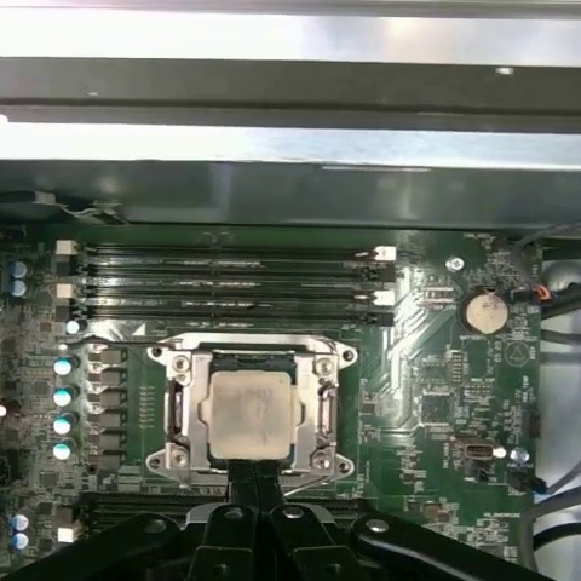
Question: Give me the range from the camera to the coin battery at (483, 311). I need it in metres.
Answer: 0.230 m

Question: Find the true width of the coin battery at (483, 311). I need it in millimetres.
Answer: 24 mm

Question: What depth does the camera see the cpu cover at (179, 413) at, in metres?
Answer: 0.232 m

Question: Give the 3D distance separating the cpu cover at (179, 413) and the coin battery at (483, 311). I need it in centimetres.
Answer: 15.5 cm

